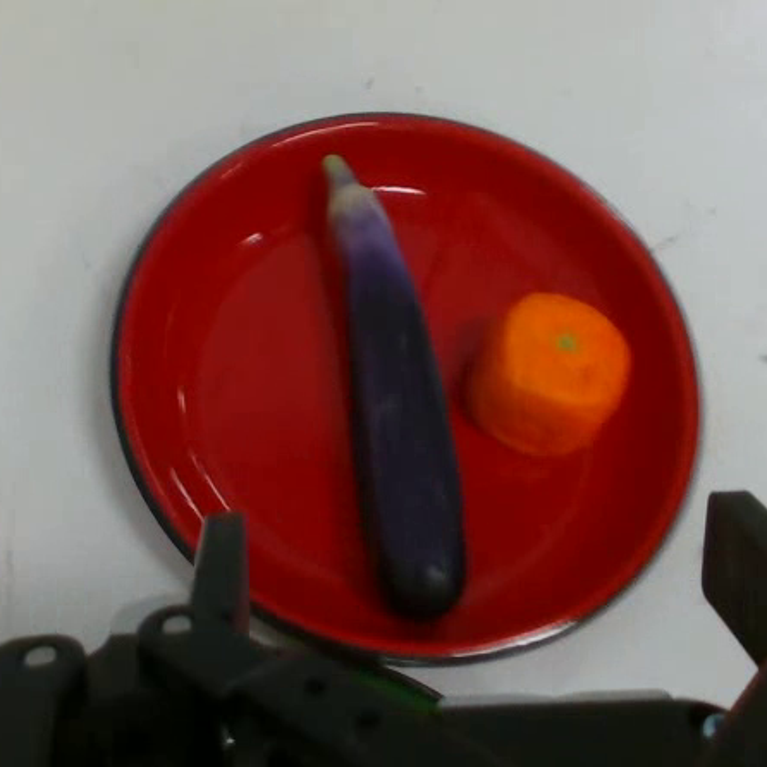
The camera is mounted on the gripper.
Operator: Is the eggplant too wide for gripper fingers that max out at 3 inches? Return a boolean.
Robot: false
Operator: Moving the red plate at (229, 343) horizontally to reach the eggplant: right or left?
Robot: right
